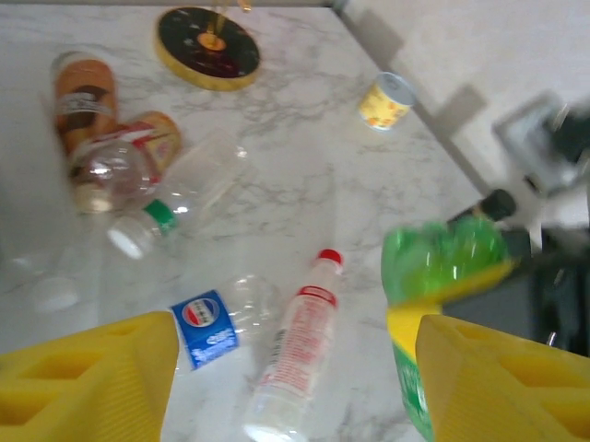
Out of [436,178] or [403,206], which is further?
[436,178]

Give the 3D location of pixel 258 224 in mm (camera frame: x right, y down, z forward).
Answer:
(-41, 6, 427)

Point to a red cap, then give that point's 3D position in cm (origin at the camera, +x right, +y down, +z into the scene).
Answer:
(330,256), at (4.2, 4.2, 41.1)

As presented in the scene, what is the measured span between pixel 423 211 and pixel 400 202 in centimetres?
4.2

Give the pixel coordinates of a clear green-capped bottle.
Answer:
(180, 198)

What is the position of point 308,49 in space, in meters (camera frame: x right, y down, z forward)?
(0.026, -0.307, 0.648)

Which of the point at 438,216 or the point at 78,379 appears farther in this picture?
the point at 438,216

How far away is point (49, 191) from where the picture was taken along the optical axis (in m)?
0.302

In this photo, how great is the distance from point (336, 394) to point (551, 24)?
0.606 metres

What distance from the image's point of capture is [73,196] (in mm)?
318

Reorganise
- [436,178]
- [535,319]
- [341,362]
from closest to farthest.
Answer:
[535,319]
[341,362]
[436,178]

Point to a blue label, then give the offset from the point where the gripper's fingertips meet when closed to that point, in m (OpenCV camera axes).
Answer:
(207, 322), offset (-0.071, 0.054, 0.197)

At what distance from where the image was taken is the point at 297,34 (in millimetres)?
658

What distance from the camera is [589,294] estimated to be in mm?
130

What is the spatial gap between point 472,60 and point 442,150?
0.165 m

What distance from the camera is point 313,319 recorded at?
1.109 ft

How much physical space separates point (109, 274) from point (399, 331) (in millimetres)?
276

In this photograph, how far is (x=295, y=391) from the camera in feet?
0.957

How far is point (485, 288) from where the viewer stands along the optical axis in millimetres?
143

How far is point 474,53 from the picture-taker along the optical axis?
0.629 m
